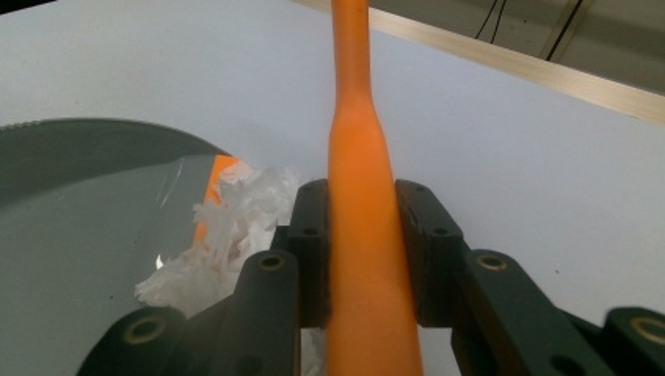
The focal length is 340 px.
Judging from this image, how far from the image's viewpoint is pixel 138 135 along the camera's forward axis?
0.205m

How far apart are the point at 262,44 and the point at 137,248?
223 mm

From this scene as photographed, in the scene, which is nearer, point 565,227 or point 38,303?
point 38,303

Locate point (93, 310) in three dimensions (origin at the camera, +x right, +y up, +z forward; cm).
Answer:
(-10.3, -5.3, 14.5)

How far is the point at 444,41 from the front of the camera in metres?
0.381

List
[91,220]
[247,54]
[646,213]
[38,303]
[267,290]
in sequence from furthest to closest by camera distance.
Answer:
[247,54] → [646,213] → [91,220] → [38,303] → [267,290]

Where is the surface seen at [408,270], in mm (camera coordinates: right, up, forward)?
(20, -21, 88)

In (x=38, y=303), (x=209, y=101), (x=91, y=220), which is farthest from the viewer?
(x=209, y=101)

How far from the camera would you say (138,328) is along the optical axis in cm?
5.7

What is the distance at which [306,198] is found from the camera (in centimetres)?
10.3

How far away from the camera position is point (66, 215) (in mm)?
178

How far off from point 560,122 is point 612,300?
5.66 inches

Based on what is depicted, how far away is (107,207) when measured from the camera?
182 mm

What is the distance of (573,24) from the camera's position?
3.650 feet

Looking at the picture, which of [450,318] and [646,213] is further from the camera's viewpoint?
[646,213]

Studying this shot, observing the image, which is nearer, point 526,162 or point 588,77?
point 526,162

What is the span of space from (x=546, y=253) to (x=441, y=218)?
12.8 centimetres

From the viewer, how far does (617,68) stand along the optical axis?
110.9 centimetres

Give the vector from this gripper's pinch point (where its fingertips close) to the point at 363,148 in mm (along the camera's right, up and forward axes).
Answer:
(3, 21, 16)

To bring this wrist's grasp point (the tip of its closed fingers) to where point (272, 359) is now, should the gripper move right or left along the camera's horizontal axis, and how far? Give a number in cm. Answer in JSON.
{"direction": "left", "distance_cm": 1.7}

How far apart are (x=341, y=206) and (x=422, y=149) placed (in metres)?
0.139

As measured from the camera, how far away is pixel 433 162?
21.9 cm

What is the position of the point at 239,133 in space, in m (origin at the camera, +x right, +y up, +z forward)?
(-0.062, 0.036, 0.228)

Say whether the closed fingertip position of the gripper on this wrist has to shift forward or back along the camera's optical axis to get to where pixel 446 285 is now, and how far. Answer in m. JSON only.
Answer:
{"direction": "back", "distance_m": 0.034}

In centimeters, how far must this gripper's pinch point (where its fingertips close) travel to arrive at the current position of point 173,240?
10.8

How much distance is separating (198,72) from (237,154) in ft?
0.357

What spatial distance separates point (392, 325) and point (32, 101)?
0.974 ft
